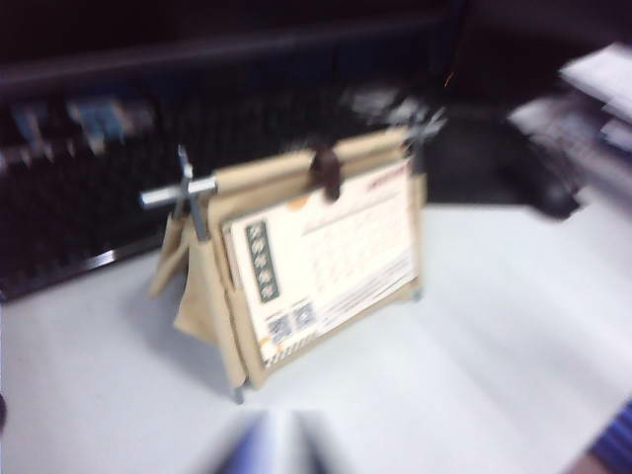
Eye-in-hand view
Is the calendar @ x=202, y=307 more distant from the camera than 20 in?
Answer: No
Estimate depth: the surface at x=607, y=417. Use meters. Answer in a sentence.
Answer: The surface at x=607, y=417 sits 0.359 m from the camera.
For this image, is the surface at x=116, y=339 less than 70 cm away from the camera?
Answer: Yes
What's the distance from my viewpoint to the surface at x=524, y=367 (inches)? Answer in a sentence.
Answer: The camera is separated from the surface at x=524, y=367 by 15.1 in.
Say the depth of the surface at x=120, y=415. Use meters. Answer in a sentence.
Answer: From the viewpoint of this photo, the surface at x=120, y=415 is 0.300 m away.
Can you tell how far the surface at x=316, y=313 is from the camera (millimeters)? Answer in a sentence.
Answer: Along the camera's viewing axis, the surface at x=316, y=313 is 337 mm out.
